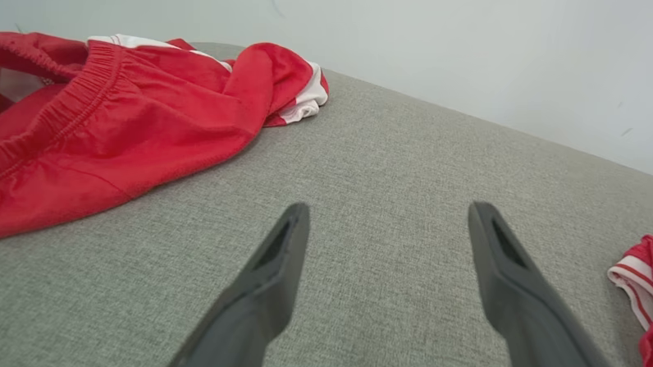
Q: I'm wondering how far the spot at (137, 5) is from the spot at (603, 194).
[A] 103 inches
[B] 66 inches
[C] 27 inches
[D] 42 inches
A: [C] 27 inches
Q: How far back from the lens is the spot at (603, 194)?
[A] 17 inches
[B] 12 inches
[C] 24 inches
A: [B] 12 inches
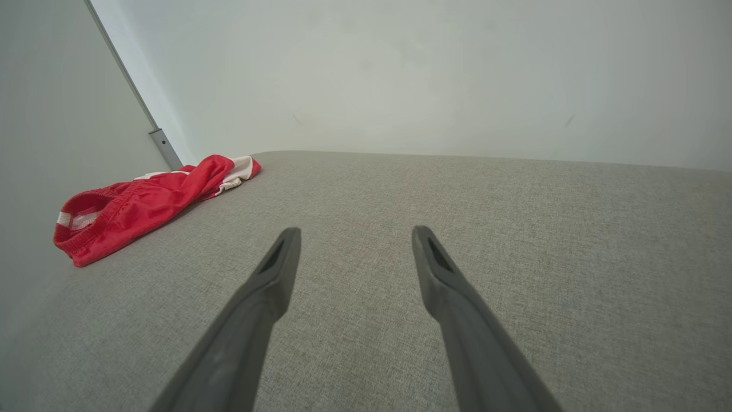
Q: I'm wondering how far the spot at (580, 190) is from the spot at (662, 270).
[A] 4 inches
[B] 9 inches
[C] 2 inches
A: [A] 4 inches
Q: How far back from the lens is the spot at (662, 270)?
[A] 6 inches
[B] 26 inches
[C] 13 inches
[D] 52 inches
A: [A] 6 inches
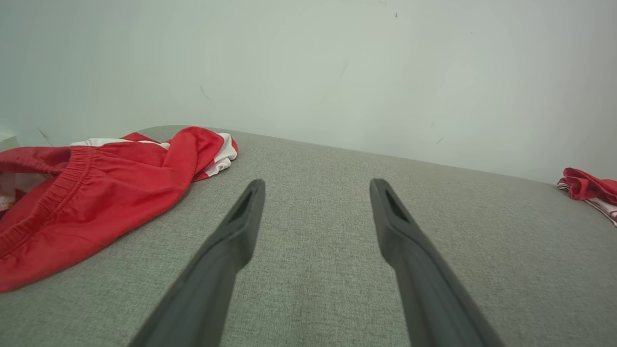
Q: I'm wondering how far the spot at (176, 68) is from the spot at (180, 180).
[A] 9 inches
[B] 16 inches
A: [B] 16 inches
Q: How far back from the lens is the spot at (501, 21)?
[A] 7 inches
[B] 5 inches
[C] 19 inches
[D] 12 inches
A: [C] 19 inches
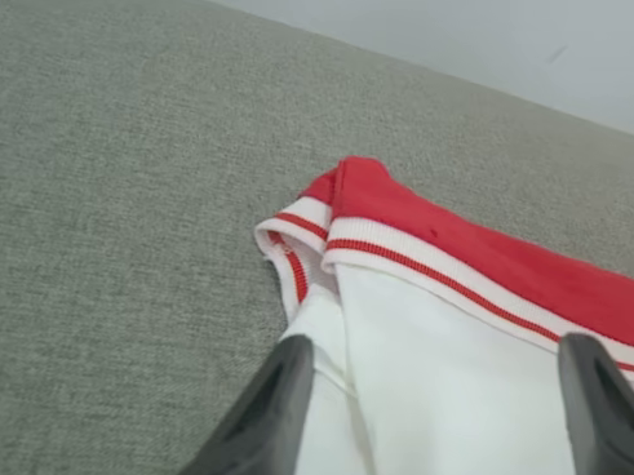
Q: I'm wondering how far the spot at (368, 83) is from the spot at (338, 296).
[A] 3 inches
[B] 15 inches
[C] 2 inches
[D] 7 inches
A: [D] 7 inches
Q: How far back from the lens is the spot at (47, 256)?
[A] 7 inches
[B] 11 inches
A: [A] 7 inches
